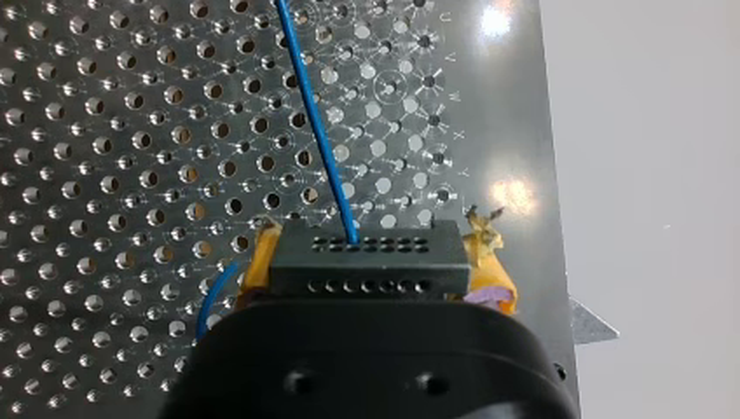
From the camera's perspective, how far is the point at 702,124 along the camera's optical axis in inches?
12.32

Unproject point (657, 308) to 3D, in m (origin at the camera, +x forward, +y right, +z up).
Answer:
(0.322, 0.174, -0.051)

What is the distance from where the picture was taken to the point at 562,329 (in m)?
0.307

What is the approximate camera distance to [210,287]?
295 mm

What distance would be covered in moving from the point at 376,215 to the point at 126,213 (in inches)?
5.32

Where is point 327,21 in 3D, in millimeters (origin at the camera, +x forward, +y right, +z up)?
(279, -24, 107)

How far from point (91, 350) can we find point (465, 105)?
0.249m

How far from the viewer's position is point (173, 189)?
28.4cm

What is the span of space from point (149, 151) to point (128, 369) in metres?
0.125

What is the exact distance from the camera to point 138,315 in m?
0.296

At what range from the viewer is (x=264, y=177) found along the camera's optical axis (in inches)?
11.31

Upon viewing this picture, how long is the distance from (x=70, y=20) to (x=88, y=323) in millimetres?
161

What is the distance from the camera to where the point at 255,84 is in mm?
282

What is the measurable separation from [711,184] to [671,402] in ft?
0.449

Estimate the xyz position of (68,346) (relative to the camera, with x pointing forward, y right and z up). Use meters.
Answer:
(0.291, -0.167, -0.067)

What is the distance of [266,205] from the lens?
29.1cm

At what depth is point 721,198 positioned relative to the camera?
31.9cm

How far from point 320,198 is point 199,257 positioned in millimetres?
74
